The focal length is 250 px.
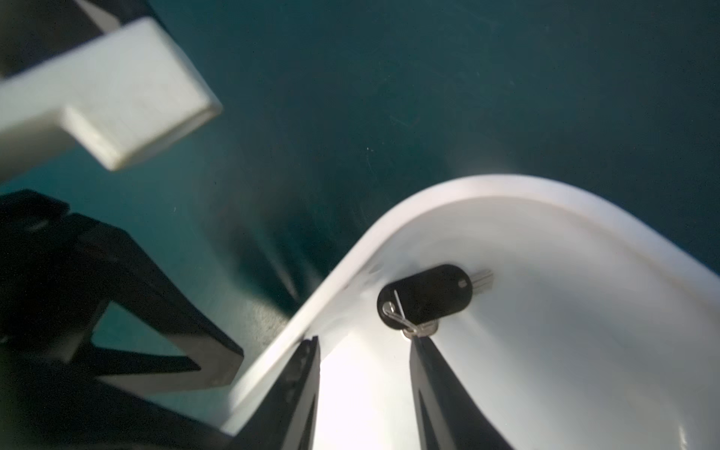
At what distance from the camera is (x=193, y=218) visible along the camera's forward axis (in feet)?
0.595

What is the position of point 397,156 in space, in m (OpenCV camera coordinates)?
(0.023, -0.034, 0.146)

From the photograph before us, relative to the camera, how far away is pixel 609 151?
12.1cm

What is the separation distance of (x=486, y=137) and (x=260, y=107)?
142 mm

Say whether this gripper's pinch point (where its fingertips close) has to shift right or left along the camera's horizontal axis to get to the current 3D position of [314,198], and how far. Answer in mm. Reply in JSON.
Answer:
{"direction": "left", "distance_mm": 28}

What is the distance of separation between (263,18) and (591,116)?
0.205 metres

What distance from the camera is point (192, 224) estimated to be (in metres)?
0.181

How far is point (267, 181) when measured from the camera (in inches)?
6.56

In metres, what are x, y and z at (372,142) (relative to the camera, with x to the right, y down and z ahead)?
(0.009, -0.043, 0.150)

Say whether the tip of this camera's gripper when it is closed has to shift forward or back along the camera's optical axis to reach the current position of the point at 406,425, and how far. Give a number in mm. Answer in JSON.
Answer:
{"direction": "forward", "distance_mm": 36}

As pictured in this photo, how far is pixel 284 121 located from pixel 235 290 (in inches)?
4.31

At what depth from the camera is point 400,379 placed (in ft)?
0.440

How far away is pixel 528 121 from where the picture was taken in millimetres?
131

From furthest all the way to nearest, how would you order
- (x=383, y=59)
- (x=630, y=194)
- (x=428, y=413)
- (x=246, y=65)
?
1. (x=246, y=65)
2. (x=383, y=59)
3. (x=630, y=194)
4. (x=428, y=413)

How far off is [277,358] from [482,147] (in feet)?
0.455

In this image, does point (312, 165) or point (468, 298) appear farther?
point (312, 165)

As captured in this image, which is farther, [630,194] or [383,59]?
[383,59]

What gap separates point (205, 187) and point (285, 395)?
15.4 cm

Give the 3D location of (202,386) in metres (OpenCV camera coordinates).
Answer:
(-0.069, 0.069, 0.112)

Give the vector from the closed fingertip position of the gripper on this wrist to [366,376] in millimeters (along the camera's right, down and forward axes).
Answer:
(4, 30, 43)

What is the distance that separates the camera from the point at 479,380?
4.95 inches

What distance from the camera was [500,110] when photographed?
0.441ft

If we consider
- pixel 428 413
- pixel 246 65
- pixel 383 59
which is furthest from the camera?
pixel 246 65

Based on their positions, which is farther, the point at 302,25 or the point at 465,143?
the point at 302,25

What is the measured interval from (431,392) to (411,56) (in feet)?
0.511

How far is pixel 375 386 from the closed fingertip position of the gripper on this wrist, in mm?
54

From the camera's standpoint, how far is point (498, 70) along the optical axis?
136mm
